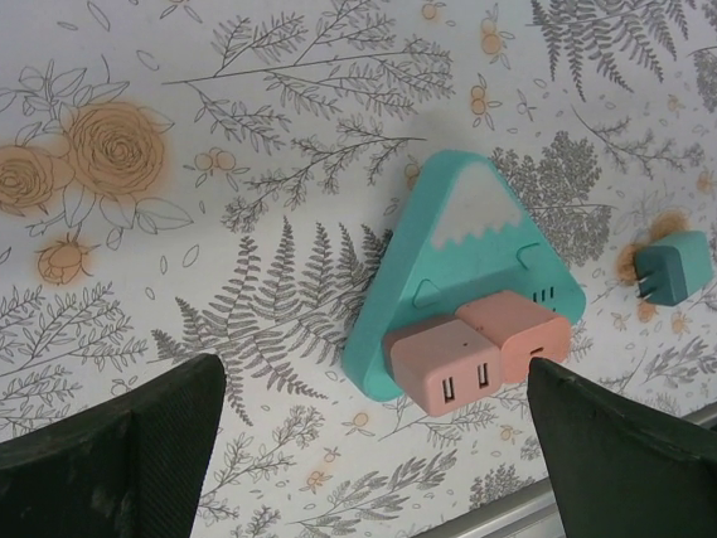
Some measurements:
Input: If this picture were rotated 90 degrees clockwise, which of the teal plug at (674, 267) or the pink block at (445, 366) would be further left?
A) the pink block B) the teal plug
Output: A) the pink block
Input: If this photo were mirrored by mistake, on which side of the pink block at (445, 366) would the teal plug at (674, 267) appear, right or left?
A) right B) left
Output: B) left
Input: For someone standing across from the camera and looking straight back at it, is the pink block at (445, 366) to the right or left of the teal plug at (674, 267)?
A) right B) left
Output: A) right
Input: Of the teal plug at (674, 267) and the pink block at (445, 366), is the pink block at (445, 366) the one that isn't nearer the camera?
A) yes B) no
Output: B) no
